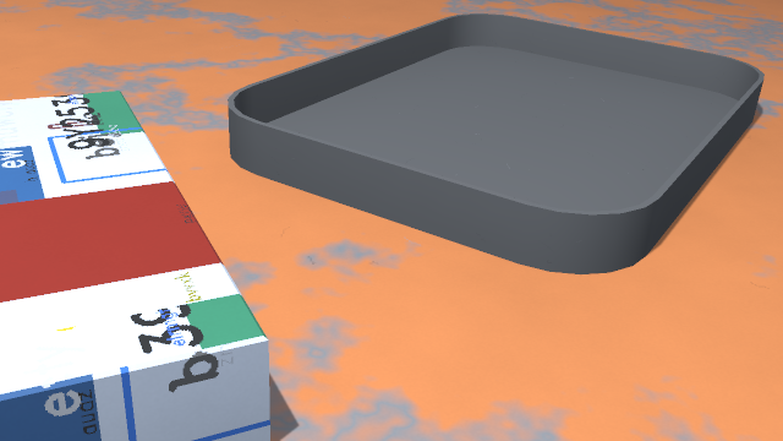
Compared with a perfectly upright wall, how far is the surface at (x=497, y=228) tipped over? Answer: About 0 deg
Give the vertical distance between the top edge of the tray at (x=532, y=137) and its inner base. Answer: About 0.7 inches
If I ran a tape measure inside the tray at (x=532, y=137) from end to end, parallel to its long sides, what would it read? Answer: About 8.6 inches
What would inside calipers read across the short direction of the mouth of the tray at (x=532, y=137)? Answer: About 6.4 inches
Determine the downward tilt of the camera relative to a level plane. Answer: About 27 deg
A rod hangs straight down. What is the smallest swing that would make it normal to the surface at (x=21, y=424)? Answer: About 90 deg
